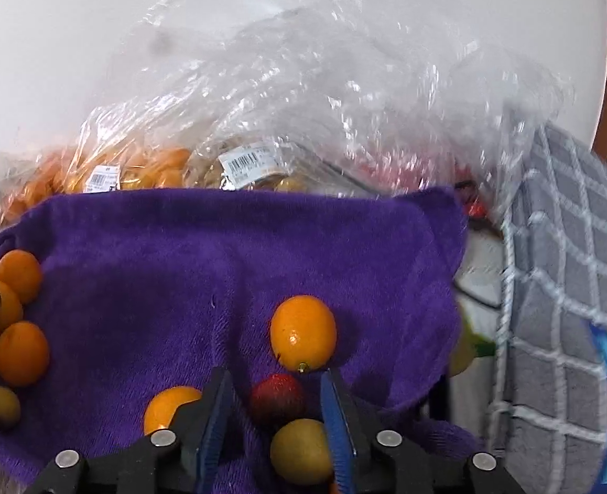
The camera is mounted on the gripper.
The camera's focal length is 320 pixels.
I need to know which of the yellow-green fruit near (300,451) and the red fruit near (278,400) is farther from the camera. the red fruit
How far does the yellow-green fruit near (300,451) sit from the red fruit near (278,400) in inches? 1.0 in
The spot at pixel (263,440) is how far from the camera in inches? 4.6 in
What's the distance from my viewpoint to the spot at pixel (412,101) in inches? 8.4 in
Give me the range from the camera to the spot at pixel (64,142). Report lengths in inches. 13.9 in
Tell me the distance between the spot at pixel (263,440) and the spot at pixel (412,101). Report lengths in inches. 9.2 in
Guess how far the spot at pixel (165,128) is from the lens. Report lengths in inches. 11.6 in
